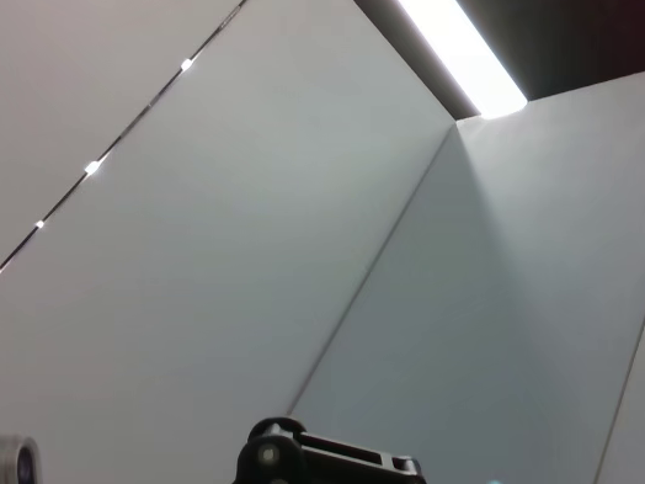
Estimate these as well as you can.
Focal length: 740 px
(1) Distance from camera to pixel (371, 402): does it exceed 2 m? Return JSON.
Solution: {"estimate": false}
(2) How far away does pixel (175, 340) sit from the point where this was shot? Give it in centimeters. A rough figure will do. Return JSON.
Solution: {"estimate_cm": 84}
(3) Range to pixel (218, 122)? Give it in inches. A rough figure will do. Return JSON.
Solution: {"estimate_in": 36}
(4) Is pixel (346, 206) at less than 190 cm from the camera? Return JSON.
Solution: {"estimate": true}
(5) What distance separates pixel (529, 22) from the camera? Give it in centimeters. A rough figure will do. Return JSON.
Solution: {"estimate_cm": 321}
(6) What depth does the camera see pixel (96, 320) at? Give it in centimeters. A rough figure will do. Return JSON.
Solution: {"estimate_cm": 79}
